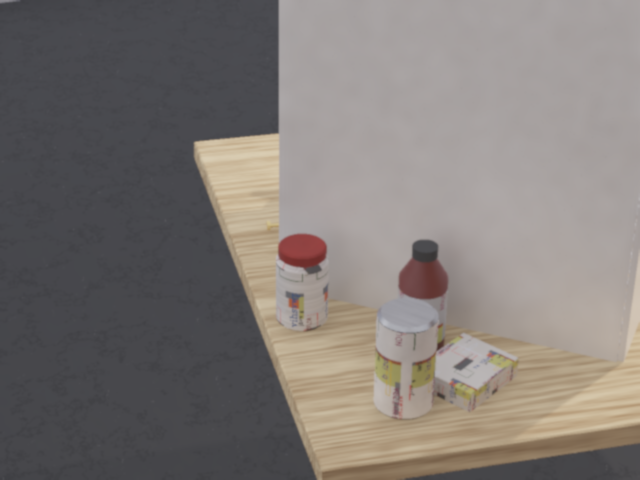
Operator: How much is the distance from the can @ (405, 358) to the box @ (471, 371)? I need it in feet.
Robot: About 0.4 feet, straight-line.
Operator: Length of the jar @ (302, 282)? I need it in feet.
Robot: I make the jar @ (302, 282) about 0.4 feet.
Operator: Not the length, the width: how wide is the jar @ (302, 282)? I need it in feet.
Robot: Best guess: 0.2 feet.
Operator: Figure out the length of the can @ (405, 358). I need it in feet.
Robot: Maybe 0.4 feet.
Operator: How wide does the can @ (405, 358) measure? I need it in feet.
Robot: Close to 0.2 feet.
